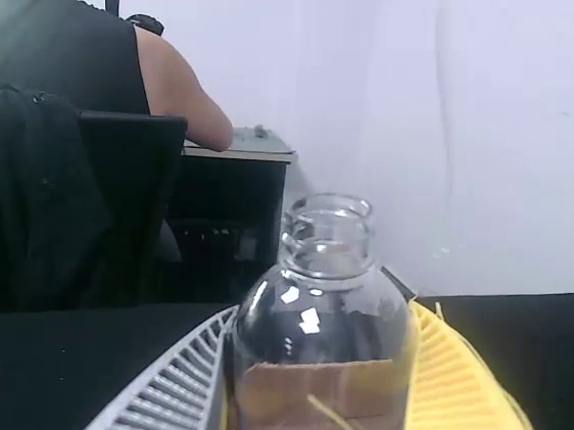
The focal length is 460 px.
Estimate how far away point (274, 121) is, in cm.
189.5
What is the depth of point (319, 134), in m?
1.580
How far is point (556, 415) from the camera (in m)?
0.391
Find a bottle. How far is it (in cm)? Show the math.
Position in the image: (323, 339)
Edge pixels: (233, 342), (414, 342)
Apparent size = 414 - 233 = 181 px
True size ≈ 4.2 cm
Depth = focal length × true size / apparent size = 460 × 4.2 / 181 = 10.7 cm
